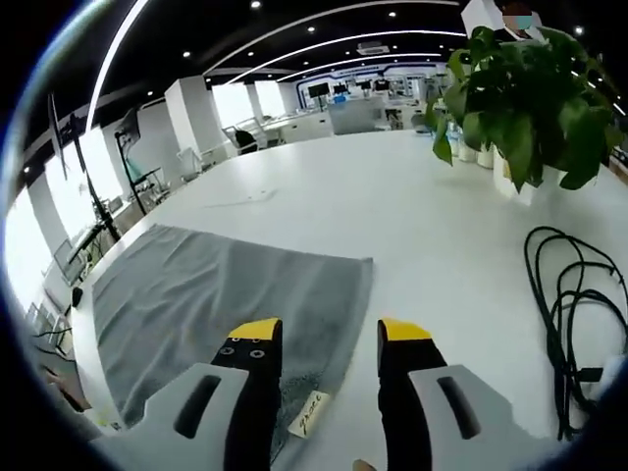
closer to camera (the spot at 214,78 vs the towel near 196,294) = the towel near 196,294
the spot at 264,183 depth value = 53cm
depth to the spot at 340,163 = 52cm
camera-nearest of the spot at 351,389 and the spot at 302,351 = the spot at 351,389
which nearer the spot at 347,147 or the spot at 370,257 = the spot at 370,257
3D distance between the towel near 196,294 and the spot at 214,78 = 633cm
